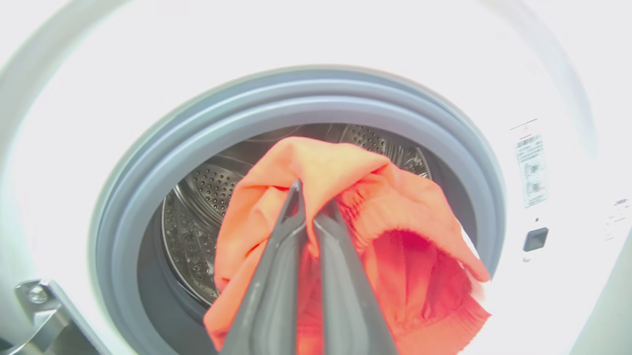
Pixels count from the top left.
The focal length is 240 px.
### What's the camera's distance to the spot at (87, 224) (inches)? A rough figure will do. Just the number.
6

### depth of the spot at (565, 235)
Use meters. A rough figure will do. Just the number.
0.22

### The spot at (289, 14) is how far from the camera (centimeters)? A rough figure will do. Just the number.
13

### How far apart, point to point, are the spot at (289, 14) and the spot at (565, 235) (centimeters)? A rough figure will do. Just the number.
30

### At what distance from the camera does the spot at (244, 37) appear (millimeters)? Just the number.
133

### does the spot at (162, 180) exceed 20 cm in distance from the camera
no

